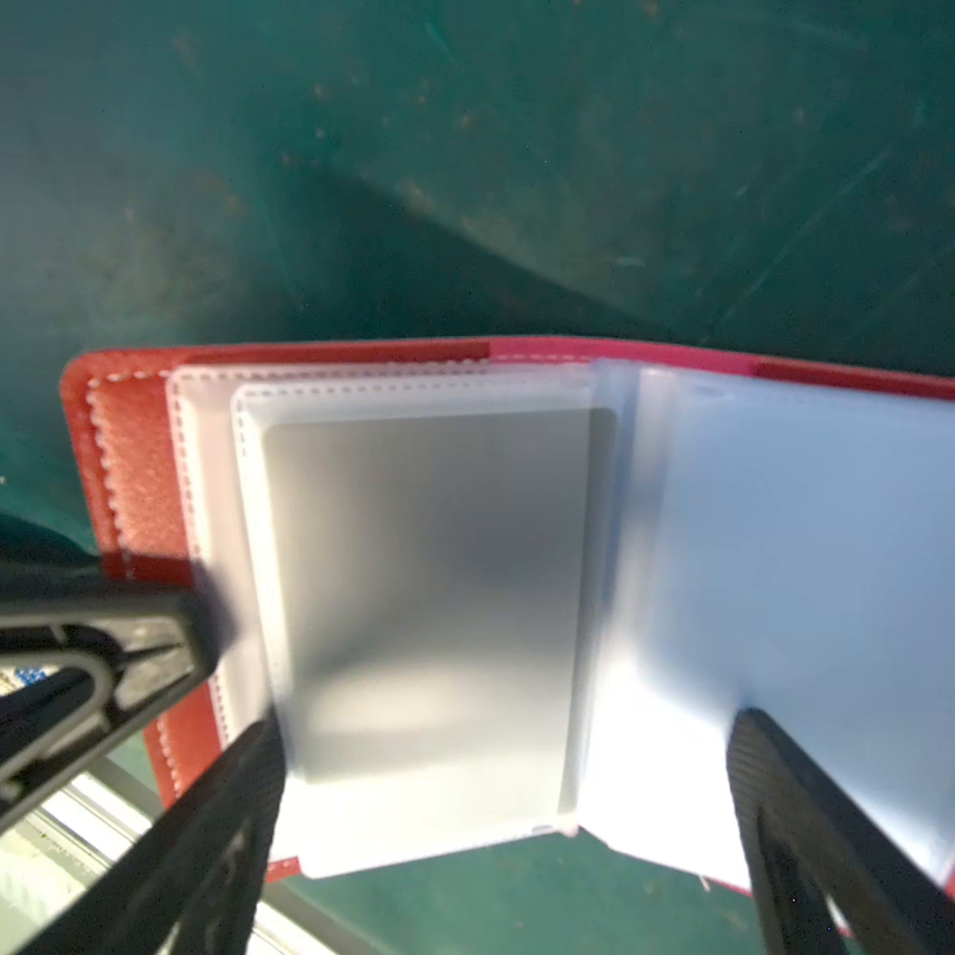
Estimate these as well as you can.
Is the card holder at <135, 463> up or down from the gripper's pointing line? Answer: up
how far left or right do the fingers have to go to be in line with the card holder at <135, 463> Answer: 6 cm to the left
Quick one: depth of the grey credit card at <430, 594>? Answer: 9 cm
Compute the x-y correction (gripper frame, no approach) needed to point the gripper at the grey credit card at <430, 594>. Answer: 1 cm to the left, 3 cm up
